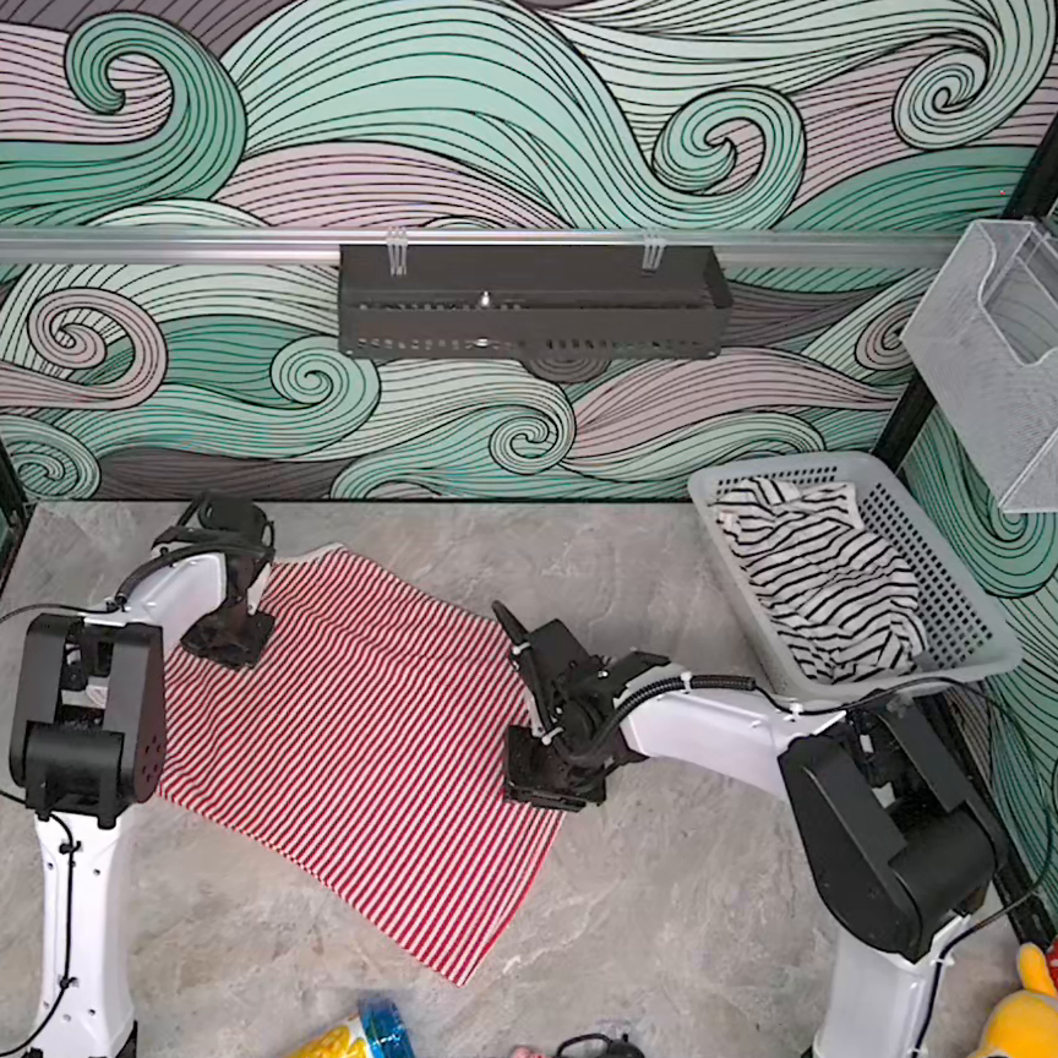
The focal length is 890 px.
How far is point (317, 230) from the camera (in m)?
0.967
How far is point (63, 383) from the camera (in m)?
1.136
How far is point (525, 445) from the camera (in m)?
1.210
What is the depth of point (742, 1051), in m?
0.797
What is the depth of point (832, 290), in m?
1.025
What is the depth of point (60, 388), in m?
1.153
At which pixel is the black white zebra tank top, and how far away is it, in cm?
(841, 598), 107.8 cm
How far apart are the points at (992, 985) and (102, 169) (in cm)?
118.3
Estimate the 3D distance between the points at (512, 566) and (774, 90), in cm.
59.2
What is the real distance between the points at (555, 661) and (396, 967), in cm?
33.5
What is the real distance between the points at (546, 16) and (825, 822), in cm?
73.1
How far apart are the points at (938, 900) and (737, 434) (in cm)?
80.6
